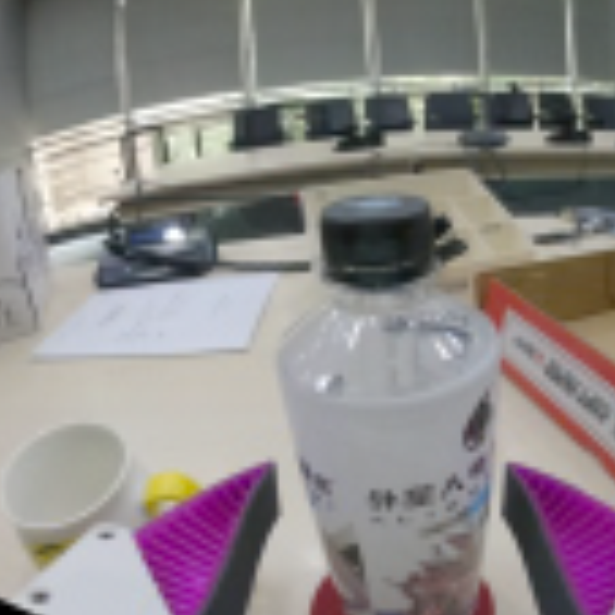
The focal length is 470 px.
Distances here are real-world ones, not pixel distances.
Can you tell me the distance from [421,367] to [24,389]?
48.7cm

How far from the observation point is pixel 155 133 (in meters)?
4.72

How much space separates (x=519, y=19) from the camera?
15.076ft

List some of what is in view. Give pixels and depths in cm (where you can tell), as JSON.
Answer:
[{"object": "pale table", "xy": [111, 421]}, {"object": "clear plastic bottle", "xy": [389, 421]}, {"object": "small white cup", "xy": [68, 492], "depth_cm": 23.2}]

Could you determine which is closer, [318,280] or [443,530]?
[443,530]

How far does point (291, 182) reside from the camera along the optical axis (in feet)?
5.76

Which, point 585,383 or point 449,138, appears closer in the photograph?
point 585,383

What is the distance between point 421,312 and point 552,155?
1838 mm

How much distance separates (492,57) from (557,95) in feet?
3.00

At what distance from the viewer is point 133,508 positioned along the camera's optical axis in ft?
0.64

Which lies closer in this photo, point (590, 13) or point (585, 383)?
point (585, 383)

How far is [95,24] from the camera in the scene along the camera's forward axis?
414.1 centimetres

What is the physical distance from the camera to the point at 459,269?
17.55 inches

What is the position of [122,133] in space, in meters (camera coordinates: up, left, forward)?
(1.839, 2.093, 4.671)

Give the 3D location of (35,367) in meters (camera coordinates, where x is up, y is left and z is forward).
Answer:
(-0.072, 0.328, 0.493)

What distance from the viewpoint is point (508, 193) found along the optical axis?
8.243 ft

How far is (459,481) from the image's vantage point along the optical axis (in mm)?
124
